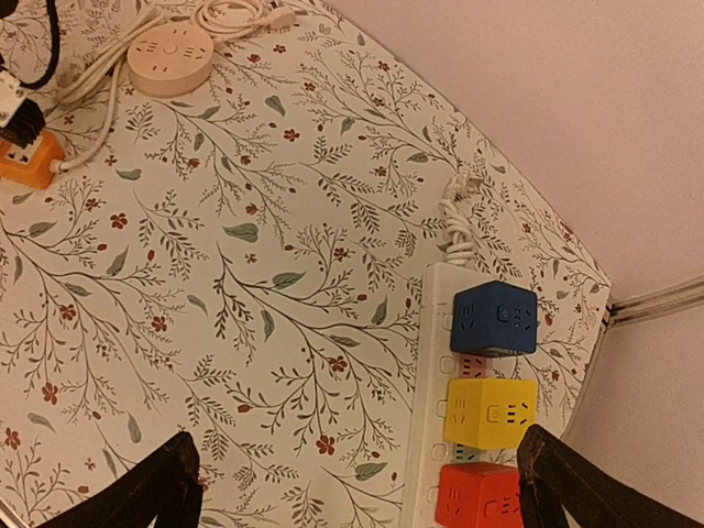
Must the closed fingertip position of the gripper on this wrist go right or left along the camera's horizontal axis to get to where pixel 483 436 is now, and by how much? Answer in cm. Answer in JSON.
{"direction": "right", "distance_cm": 10.0}

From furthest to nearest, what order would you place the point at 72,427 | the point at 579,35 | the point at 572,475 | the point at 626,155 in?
the point at 626,155 > the point at 579,35 > the point at 72,427 > the point at 572,475

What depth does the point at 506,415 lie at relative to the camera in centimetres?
27.0

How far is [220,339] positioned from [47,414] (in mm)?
177

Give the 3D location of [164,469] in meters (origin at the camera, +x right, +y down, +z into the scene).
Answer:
(-0.046, 0.051, 0.074)

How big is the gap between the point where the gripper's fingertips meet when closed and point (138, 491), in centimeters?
5.8

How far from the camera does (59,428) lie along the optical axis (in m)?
0.23

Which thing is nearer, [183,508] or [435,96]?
[183,508]

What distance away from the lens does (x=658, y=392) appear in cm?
37.0

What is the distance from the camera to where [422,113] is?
46.8 centimetres

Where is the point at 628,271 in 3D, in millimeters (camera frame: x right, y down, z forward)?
(433, 15, 482)

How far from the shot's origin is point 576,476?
0.06m

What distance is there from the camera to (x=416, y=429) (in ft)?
1.06

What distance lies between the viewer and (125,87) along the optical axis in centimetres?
33.6

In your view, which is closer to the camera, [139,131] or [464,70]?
[139,131]

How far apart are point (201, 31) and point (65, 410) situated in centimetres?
42.2

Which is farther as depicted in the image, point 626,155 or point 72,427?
point 626,155

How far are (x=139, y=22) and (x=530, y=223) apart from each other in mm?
597

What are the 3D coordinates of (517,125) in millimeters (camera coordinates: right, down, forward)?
(222, -184, 454)

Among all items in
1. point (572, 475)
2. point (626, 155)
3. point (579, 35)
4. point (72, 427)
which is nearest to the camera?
point (572, 475)

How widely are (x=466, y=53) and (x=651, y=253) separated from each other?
1.283ft

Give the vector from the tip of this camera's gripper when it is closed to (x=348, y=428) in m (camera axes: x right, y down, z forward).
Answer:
(-0.006, 0.098, 0.224)

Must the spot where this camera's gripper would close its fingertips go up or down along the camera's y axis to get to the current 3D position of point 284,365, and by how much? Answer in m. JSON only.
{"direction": "down", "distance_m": 0.038}

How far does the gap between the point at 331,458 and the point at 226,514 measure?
4.25 inches

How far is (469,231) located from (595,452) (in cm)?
36.1

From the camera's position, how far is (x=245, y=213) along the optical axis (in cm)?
34.5

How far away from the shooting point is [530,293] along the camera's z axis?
1.052ft
